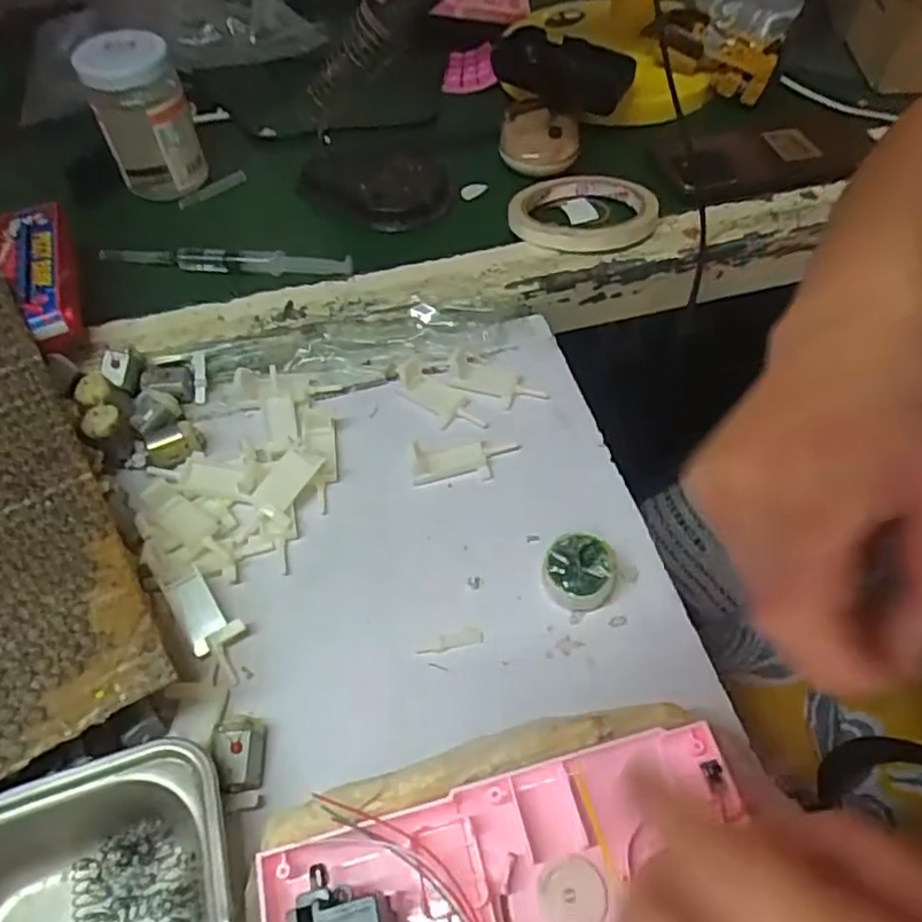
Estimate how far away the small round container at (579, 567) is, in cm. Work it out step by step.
Edges: (579, 532), (579, 612)
True size ≈ 3.7 cm
Apparent size = 612 − 532 = 80 px
Focal length ≈ 690 px
Depth = focal length × true size / apparent size = 690 × 3.7 / 80 = 31.9 cm
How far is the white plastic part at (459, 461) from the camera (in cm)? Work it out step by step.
Edges: (410, 451), (520, 447)
True size ≈ 5.9 cm
Apparent size = √((520 − 410)² + (451 − 447)²) = 110 px
Depth = focal length × true size / apparent size = 690 × 5.9 / 110 = 37.0 cm
